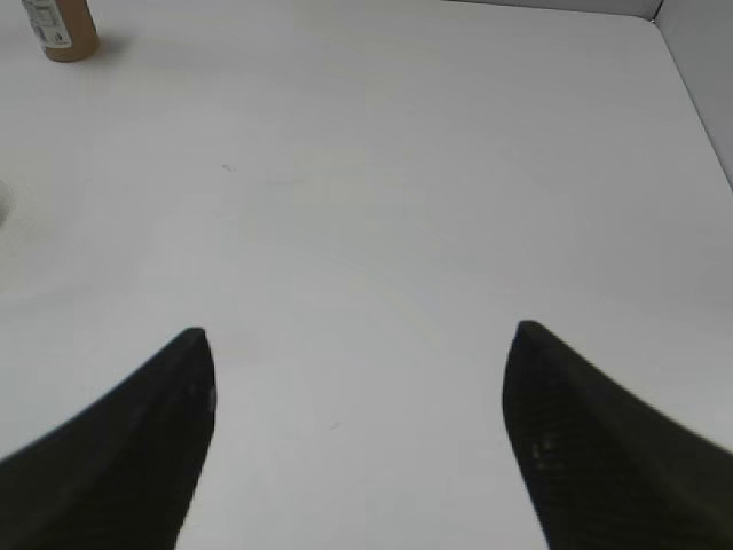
Estimate the camera's range to the point at (x=509, y=487).
[A] 58.4 centimetres [B] 30.7 centimetres
[B] 30.7 centimetres
how far apart the point at (x=415, y=275) and the point at (x=509, y=487)
[A] 14.6 centimetres [B] 6.6 centimetres
[A] 14.6 centimetres
Of the point at (x=415, y=275) and the point at (x=427, y=445), which has the smaller depth?
[A] the point at (x=415, y=275) [B] the point at (x=427, y=445)
[B] the point at (x=427, y=445)
What distance separates the point at (x=136, y=270) from the point at (x=615, y=117)?
[A] 41.9 centimetres [B] 21.9 centimetres
[A] 41.9 centimetres
